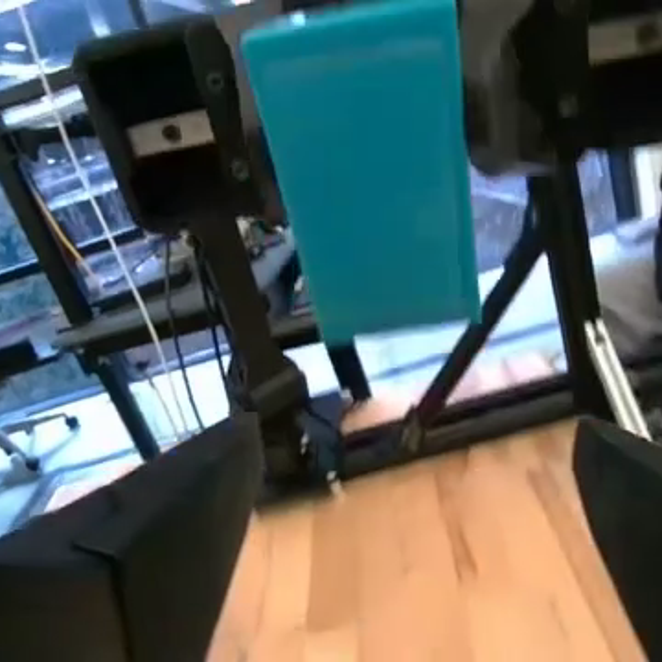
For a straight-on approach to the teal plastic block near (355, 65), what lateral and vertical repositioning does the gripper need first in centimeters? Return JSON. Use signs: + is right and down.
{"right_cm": -1.1, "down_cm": -6.5}
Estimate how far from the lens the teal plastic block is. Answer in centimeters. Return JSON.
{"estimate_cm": 10.4}
